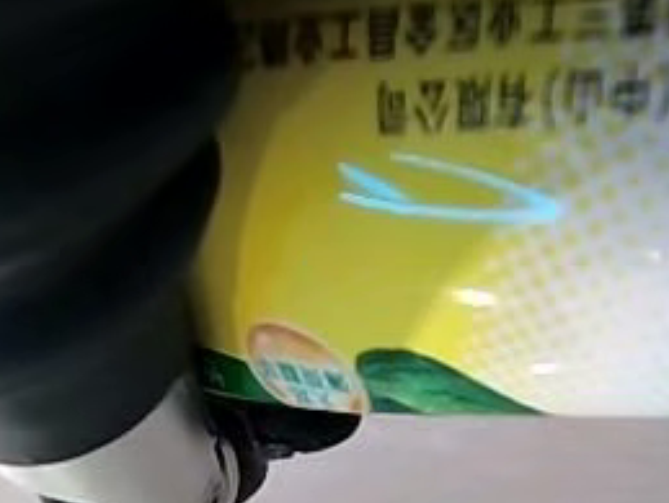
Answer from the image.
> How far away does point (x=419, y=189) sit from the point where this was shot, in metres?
approx. 0.097 m
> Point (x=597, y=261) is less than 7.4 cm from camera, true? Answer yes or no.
no
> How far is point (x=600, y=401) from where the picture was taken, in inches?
approx. 4.0 in
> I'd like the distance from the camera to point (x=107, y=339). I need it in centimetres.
approx. 8.1 cm
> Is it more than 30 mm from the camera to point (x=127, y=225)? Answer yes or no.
yes
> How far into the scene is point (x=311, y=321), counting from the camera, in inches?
approx. 4.1 in
